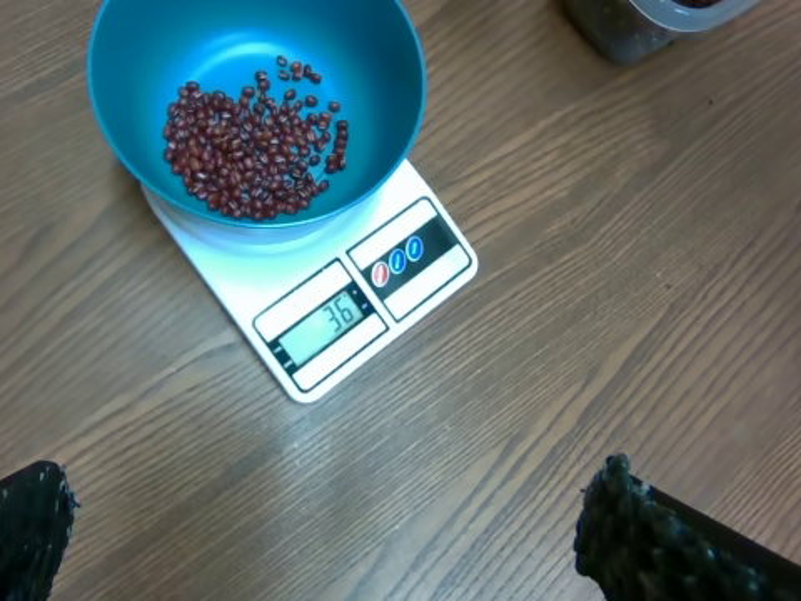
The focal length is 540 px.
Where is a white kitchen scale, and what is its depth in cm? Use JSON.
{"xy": [324, 286], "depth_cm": 33.1}
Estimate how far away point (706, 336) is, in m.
0.39
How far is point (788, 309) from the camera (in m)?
0.40
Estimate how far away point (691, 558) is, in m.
0.07
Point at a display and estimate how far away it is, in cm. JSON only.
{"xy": [312, 334], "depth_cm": 32.7}
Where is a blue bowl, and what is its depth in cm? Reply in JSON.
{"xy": [164, 44], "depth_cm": 30.4}
